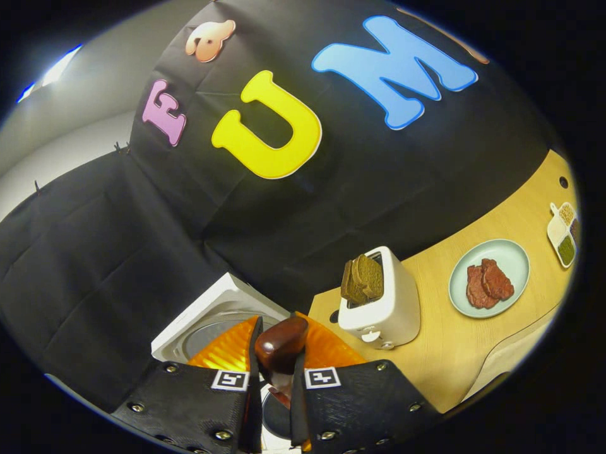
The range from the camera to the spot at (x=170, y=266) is seventy-one centimetres.
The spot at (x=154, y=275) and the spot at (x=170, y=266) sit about nine centimetres from each other.
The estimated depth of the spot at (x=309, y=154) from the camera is fifty centimetres.
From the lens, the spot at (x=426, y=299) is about forty-one centimetres away.
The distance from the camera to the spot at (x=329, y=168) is fifty-one centimetres.
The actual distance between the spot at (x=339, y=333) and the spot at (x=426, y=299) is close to twenty-nine centimetres.
